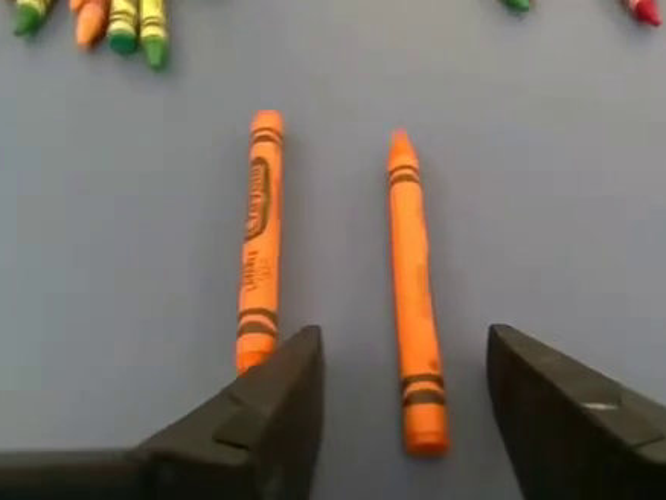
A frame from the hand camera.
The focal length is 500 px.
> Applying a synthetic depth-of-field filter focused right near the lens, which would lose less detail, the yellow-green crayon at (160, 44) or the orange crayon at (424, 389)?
the orange crayon
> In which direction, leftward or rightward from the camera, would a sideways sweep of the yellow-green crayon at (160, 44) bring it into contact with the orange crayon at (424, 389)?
rightward
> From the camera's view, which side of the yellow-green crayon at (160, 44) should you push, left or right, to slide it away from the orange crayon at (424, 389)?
right
